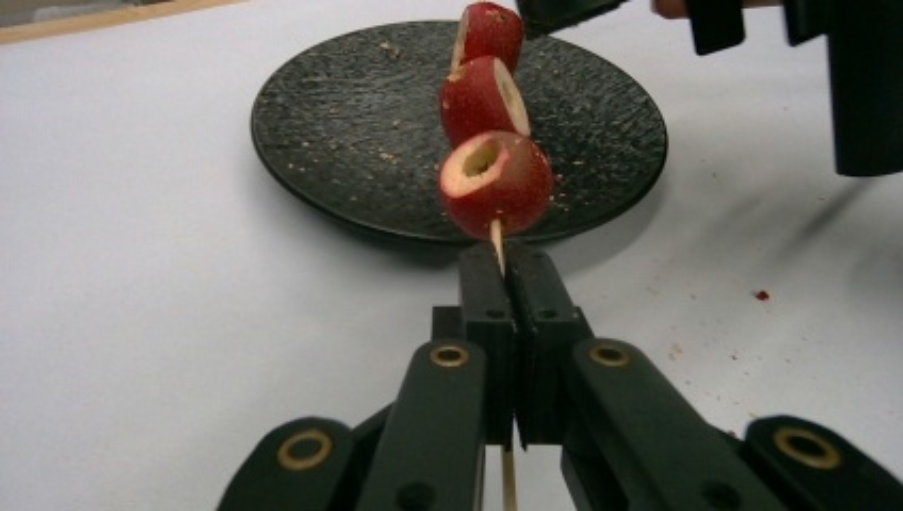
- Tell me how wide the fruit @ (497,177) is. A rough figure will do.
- Around 3 centimetres
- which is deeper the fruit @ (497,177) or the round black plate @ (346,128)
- The round black plate
